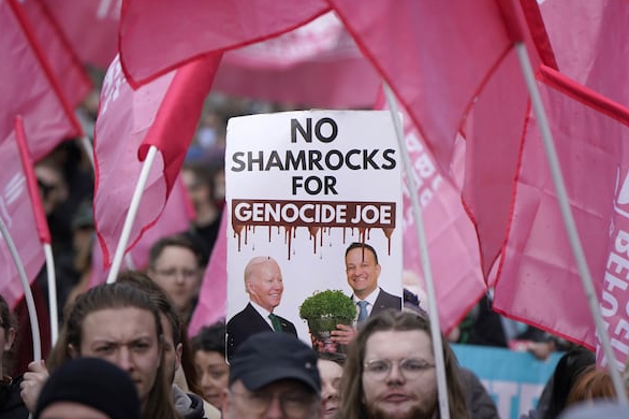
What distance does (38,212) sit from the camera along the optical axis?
15144 mm

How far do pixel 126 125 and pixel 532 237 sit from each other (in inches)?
96.1

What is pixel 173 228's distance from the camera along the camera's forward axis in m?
19.7

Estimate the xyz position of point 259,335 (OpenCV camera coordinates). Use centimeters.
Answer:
(-17, 38, 941)

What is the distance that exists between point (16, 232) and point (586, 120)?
384 centimetres

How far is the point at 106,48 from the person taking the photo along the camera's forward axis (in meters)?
23.0

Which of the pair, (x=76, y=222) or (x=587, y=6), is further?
(x=76, y=222)

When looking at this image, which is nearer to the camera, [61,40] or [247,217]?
[247,217]

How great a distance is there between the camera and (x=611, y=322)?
1245 centimetres

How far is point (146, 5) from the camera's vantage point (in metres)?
11.5

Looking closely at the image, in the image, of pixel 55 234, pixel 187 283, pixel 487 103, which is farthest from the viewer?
pixel 55 234

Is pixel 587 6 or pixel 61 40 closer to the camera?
pixel 587 6

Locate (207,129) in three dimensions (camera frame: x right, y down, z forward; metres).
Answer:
(-1.17, -0.87, 34.18)

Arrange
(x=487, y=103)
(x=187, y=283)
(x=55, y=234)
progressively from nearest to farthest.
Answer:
1. (x=487, y=103)
2. (x=187, y=283)
3. (x=55, y=234)

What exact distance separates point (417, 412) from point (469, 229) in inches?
197

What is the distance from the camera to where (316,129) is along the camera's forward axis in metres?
13.3

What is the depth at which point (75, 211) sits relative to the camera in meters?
23.6

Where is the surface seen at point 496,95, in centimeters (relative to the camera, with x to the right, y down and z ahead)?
(71, -44, 1217)

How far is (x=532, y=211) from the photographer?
12849 mm

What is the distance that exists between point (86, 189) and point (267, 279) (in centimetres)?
1088

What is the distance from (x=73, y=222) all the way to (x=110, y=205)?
8057 millimetres

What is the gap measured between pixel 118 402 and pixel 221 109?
28.7 meters

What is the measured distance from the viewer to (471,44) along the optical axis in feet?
32.9
